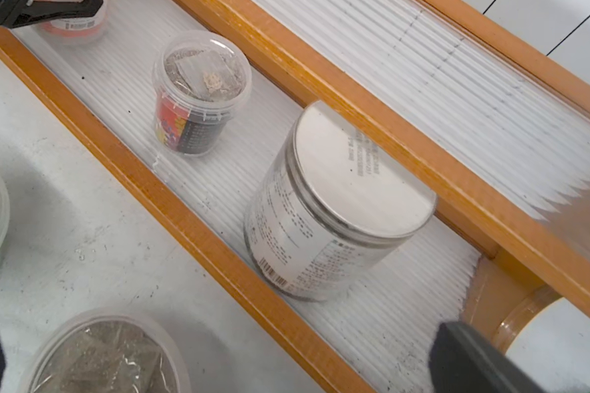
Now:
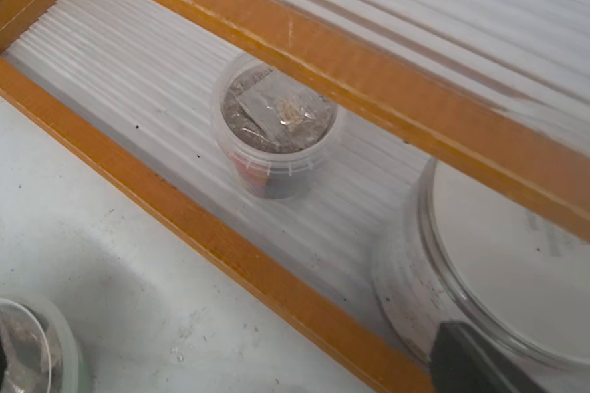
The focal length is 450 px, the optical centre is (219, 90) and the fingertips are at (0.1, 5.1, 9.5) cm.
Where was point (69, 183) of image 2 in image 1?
[10, 109]
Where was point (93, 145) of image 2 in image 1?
[43, 79]
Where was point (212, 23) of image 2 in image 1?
out of view
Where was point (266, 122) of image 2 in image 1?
[193, 82]
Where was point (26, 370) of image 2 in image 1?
out of view
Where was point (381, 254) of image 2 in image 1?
[256, 202]
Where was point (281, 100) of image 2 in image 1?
[206, 72]
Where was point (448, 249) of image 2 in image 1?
[302, 169]
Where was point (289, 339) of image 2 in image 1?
[173, 258]
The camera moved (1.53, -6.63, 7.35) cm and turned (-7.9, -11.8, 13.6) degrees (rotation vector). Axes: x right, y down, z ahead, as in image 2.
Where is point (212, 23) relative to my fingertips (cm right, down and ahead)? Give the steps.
Same point in image 1: out of view, so can't triangulate
Depth ≈ 15.9 cm
Right of the camera ≈ -0.2 cm
Down from the camera ≈ -2.2 cm
From the fingertips = (right, down, depth) - fingertips = (-0.2, -2.2, 15.9) - (0.1, 5.1, 9.5) = (-0.3, -7.3, 6.4) cm
If I closed now, would that point be between the fingertips? no
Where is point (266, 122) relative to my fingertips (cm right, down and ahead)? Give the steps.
Same point in image 1: (193, 82)
Lens distortion: small
With the camera's turn undone = (193, 82) rotated by (7.9, 11.8, -13.6) degrees = (277, 15)
Parallax in y = 15 - 122 = -107 px
Pixels from centre = 15 - 90 = -75 px
Depth = (focal length * move down - pixels from centre * move ahead) / parallax = (450 * (-6.63) - (-75) * 7.35) / (-107) = (-2983.5 - (-551.25)) / (-107) = -2432.25 / (-107) = 22.7 cm
Right of the camera = (x - centre x) * depth / focal length = (266 - 219) * 22.7 / 450 = 2.4 cm
Down from the camera = (y - centre y) * depth / focal length = (122 - 90) * 22.7 / 450 = 1.6 cm
From the fingertips = (right, down, depth) - fingertips = (2.4, 1.6, 22.7) - (0.1, 5.1, 9.5) = (2.3, -3.5, 13.2) cm
If I closed now, would that point be between the fingertips? no
